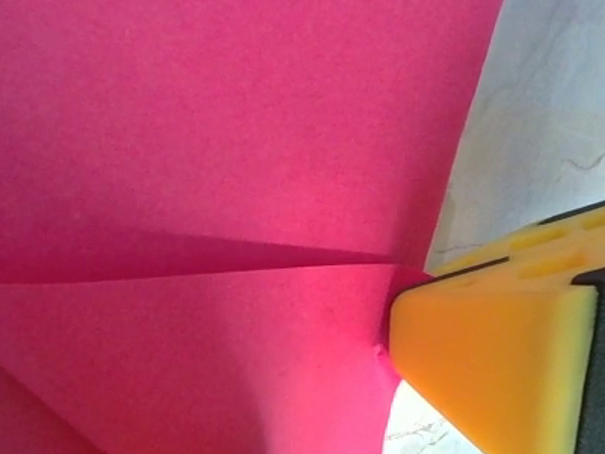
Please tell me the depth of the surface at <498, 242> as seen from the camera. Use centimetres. 12.2cm
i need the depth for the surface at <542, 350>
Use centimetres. 8.1cm
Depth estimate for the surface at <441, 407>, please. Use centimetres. 10.0cm
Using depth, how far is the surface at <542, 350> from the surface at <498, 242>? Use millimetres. 45mm
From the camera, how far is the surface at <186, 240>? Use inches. 3.0in
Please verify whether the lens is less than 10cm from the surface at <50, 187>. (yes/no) yes
